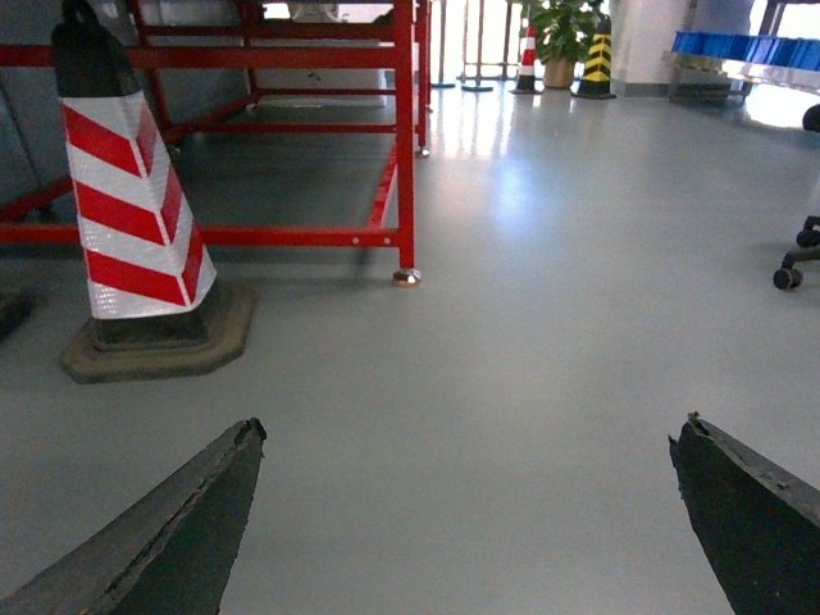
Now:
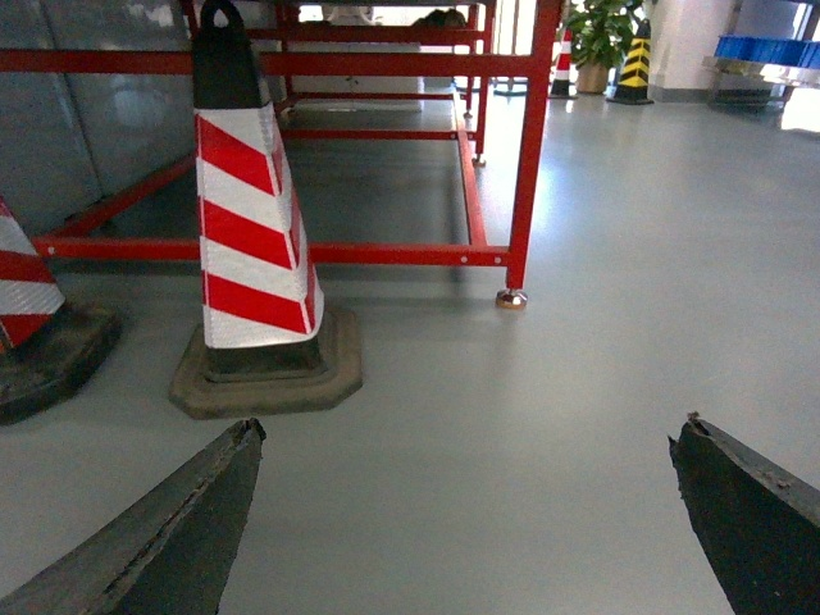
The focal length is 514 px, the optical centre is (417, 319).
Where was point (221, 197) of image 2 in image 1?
[91, 179]
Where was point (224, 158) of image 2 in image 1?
[90, 142]
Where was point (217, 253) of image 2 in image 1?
[93, 230]
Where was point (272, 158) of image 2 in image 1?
[137, 142]
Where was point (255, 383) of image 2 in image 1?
[139, 352]
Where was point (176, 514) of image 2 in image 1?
on the gripper
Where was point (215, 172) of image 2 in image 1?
[84, 155]
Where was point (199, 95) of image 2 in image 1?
[60, 85]
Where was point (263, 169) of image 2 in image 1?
[128, 153]
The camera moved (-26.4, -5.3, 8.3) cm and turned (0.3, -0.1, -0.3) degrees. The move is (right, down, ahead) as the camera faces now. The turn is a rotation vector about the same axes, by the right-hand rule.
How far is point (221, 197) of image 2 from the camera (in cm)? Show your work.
In image 1: (91, 179)
Lens distortion: small
Without the rotation = (91, 179) rotated by (-0.3, 0.1, 0.3) degrees = (93, 180)
Disparity in x = 93 − 221 = -128 px
Pixels from centre = 93 − 417 = -324 px
Depth = (focal length × move right − pixels from centre × move ahead) ÷ disparity = (514 × (-26.4) − (-324) × 8.3) ÷ (-128) = (-13569.6 − (-2689.2)) ÷ (-128) = -10880.4 ÷ (-128) = 85.0 cm
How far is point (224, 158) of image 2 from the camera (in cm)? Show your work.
In image 1: (90, 142)
Lens distortion: small
Without the rotation = (90, 142) rotated by (-0.3, 0.1, 0.3) degrees = (93, 143)
Disparity in x = 93 − 224 = -131 px
Pixels from centre = 93 − 417 = -324 px
Depth = (focal length × move right − pixels from centre × move ahead) ÷ disparity = (514 × (-26.4) − (-324) × 8.3) ÷ (-131) = (-13569.6 − (-2689.2)) ÷ (-131) = -10880.4 ÷ (-131) = 83.1 cm
